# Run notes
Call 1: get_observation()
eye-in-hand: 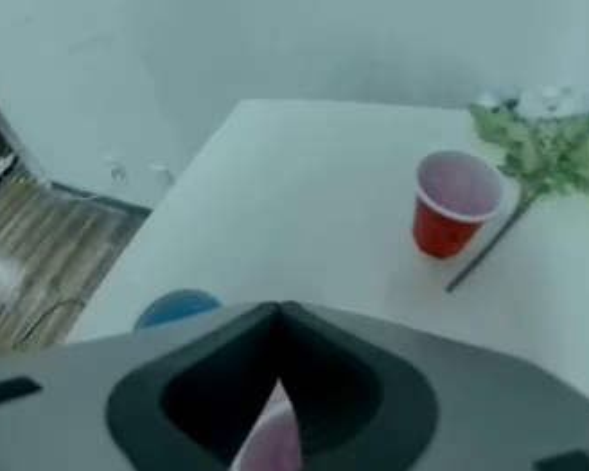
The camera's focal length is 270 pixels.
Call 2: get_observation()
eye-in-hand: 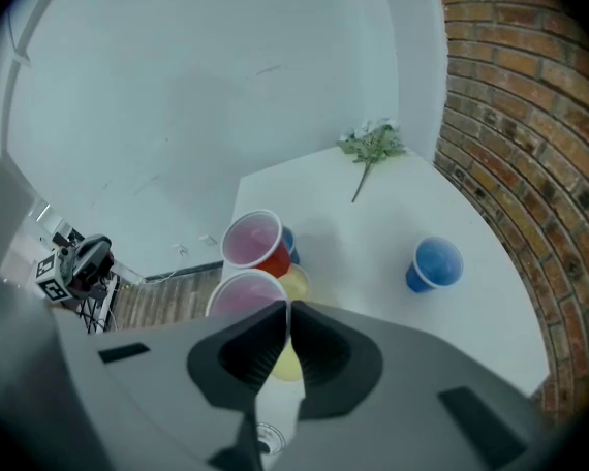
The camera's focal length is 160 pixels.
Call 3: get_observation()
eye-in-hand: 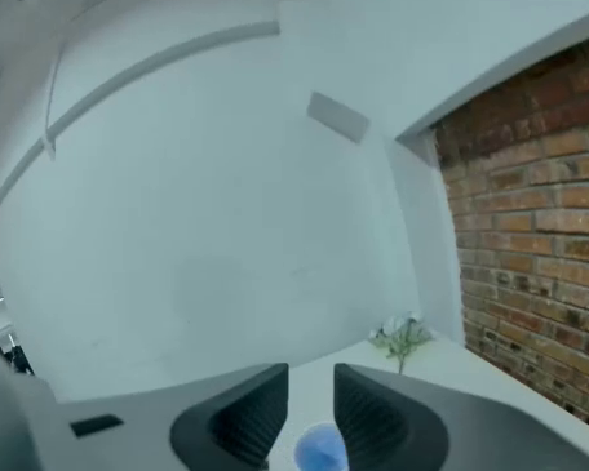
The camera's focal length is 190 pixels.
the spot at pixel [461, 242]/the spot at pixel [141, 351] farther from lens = the spot at pixel [141, 351]
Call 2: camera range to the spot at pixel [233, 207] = 80.1 centimeters
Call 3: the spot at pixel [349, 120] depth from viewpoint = 64.5 centimeters
